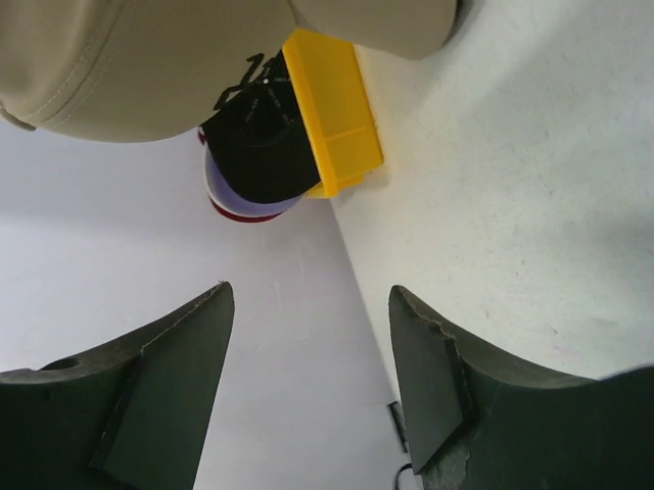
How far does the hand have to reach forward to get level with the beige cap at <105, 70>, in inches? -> 3
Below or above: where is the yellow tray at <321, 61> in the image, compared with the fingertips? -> above
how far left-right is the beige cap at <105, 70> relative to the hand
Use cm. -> left: 8
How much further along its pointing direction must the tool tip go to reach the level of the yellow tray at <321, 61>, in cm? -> 26
